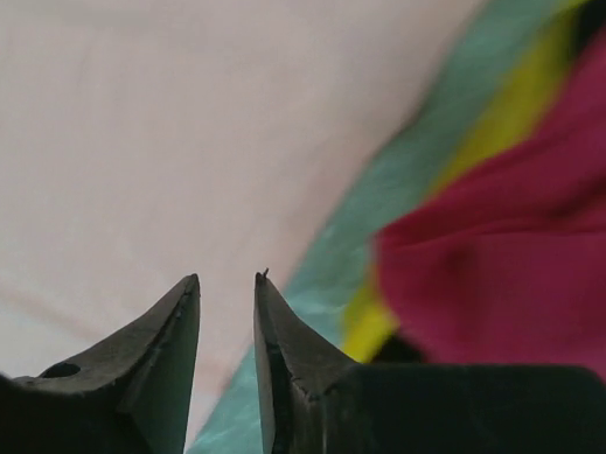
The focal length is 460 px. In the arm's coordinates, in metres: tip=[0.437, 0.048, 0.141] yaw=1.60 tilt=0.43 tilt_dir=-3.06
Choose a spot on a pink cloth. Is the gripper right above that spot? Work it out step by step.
Pink cloth: pixel (493, 270)
Where the gripper would land: (239, 167)
Gap right in the image ≈ 0.105 m
Gap up in the image ≈ -0.012 m
Image right, in the arm's axes = (cos(yaw), sin(yaw)) = (cos(1.60), sin(1.60)) = (-0.029, 1.000)
Image up, in the arm's axes = (-sin(yaw), cos(yaw)) = (-1.000, -0.029)
Move = gap right × image right + gap up × image up = 0.105 × (-0.029, 1.000) + (-0.012) × (-1.000, -0.029) = (0.009, 0.105) m
Goal = tip + move = (0.437, 0.048) + (0.009, 0.105) = (0.446, 0.153) m
Length of the move = √(0.009² + 0.105²) = 0.105 m
Lined up (within 0.02 m)? 0.105 ≥ 0.02, so no
